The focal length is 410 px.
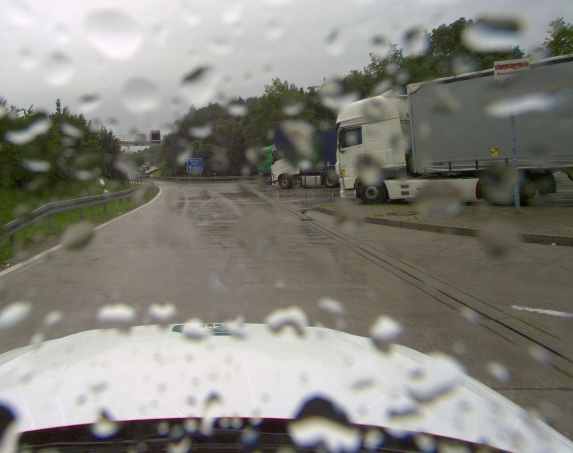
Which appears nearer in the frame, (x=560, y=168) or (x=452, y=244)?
(x=452, y=244)

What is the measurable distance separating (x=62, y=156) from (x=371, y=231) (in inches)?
637

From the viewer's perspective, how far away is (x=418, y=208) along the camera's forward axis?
42.4ft

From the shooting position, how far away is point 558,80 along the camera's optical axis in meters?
9.95

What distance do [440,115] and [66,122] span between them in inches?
716

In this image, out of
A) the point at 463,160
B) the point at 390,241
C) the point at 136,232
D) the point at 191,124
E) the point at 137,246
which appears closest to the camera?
the point at 137,246

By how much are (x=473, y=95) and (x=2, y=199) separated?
1578 centimetres

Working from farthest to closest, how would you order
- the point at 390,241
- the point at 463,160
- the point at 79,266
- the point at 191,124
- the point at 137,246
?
1. the point at 191,124
2. the point at 463,160
3. the point at 390,241
4. the point at 137,246
5. the point at 79,266

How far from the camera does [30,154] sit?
594 inches

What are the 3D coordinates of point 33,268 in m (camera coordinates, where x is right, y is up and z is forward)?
(-4.04, -0.70, 6.04)

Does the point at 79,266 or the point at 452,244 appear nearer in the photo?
the point at 79,266

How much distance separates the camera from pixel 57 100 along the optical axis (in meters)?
20.5

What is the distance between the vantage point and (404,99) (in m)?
16.1

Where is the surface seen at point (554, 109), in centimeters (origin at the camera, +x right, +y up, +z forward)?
(562, 258, 1003)

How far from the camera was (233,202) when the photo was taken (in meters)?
19.5

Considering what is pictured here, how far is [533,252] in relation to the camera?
761 centimetres

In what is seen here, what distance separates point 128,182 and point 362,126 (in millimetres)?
32730

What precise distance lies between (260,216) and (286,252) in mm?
5894

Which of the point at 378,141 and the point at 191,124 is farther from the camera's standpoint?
the point at 191,124

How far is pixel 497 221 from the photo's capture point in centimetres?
984

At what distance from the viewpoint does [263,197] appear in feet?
75.1

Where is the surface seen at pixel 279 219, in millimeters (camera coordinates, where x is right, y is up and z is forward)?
(-331, 231, 12995)

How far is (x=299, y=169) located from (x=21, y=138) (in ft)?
61.8
